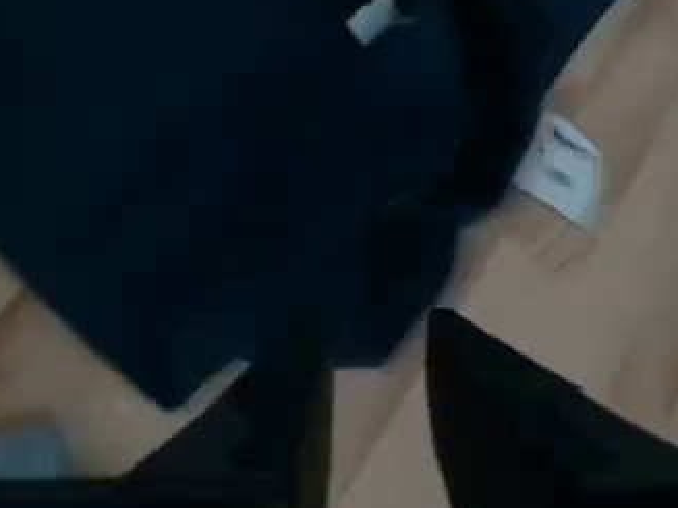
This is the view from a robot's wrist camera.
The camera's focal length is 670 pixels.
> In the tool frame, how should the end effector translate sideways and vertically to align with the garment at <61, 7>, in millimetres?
Left: 95mm, then up: 47mm.
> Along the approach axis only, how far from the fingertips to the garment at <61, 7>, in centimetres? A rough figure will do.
12cm.
